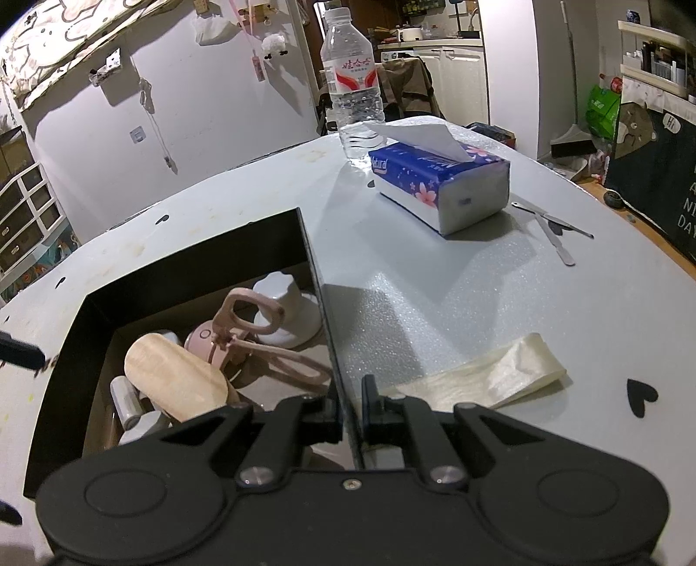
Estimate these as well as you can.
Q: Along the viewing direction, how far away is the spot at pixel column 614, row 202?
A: 1007 mm
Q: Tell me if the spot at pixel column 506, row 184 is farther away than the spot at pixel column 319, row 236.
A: no
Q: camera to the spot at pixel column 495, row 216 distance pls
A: 277 mm
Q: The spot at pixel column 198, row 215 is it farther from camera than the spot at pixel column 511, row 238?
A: yes
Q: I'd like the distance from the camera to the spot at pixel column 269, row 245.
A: 219 mm
